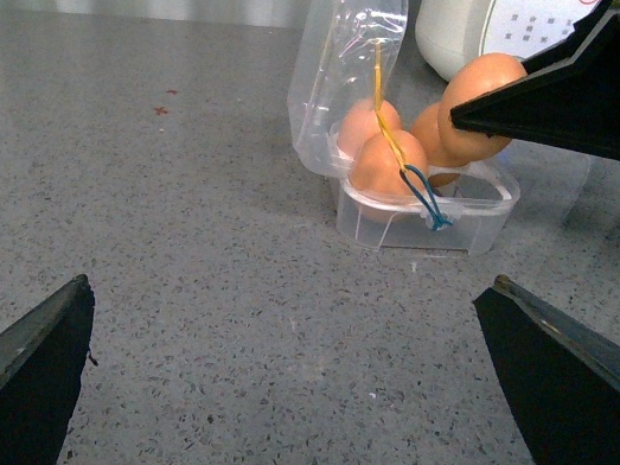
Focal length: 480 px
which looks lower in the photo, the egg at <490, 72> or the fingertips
the fingertips

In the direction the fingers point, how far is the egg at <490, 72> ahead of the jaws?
about 6.1 inches

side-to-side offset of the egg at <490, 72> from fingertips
right 4.5 inches

